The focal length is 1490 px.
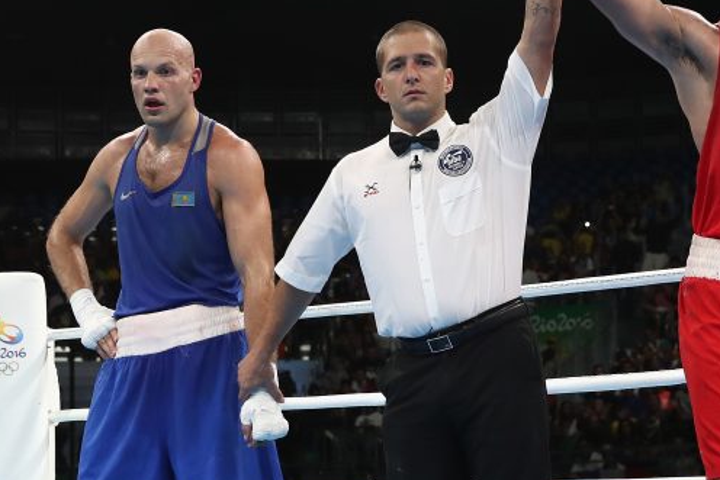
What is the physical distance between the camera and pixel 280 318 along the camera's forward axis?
3.02 meters

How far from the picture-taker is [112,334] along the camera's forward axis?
10.7ft

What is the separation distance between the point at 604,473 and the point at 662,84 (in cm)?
610

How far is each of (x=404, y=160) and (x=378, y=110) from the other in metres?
13.6

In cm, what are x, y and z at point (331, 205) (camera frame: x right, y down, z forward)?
(-6, -7, 298)

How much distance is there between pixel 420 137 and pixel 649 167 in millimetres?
12333

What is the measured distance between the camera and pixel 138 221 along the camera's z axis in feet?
10.7

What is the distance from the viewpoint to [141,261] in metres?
3.26

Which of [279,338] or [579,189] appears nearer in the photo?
[279,338]

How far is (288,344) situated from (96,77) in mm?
4593

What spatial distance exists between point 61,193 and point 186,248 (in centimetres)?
1386

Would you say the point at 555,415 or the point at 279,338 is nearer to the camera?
the point at 279,338

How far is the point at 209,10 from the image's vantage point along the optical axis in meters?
15.2

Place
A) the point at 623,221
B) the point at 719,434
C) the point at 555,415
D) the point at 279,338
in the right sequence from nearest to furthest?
the point at 719,434
the point at 279,338
the point at 555,415
the point at 623,221

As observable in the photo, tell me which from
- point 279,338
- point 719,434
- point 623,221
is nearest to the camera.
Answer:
point 719,434

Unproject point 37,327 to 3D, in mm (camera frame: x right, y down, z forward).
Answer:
(-924, 252, 4367)

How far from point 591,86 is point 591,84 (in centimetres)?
2

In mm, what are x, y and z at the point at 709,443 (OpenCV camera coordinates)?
(600, 350, 2511)

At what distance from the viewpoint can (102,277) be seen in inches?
605

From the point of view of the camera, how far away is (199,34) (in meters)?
15.7

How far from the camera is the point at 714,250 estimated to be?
2.64 metres

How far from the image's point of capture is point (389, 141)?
2.92 meters

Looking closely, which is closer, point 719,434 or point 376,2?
point 719,434
